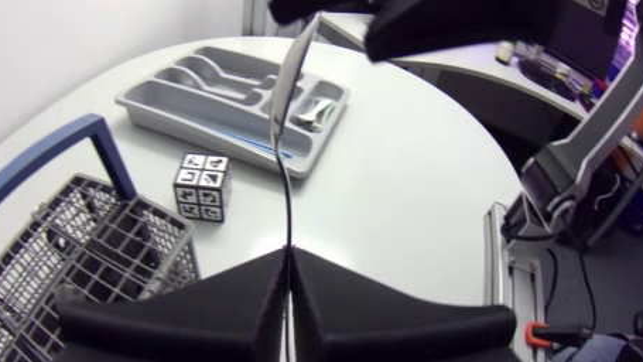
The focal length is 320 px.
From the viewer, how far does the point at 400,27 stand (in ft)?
0.249

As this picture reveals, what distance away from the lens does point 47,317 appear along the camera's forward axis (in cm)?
14.8

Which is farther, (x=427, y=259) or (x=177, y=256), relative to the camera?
(x=427, y=259)

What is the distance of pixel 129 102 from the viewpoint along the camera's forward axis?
44.7cm

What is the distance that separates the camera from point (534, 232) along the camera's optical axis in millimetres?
340

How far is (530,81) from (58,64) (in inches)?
65.08

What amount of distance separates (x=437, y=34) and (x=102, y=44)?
2.729ft

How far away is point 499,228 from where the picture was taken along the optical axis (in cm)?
40.8

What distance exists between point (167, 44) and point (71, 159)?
58.8cm

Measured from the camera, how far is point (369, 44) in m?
0.081

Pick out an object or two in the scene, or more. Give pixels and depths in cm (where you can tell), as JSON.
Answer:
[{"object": "slim silver utensil", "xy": [281, 98]}, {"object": "tray", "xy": [154, 96], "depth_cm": 52.8}]

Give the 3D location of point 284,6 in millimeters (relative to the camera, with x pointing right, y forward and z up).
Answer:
(-13, 111, 68)

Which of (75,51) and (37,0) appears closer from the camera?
(37,0)

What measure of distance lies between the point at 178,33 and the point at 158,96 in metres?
0.493

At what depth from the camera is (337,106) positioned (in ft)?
1.894

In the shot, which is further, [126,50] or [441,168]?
[126,50]

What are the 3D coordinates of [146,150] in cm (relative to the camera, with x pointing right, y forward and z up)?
(-27.8, 45.5, 4.8)

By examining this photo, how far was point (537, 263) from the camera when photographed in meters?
0.362
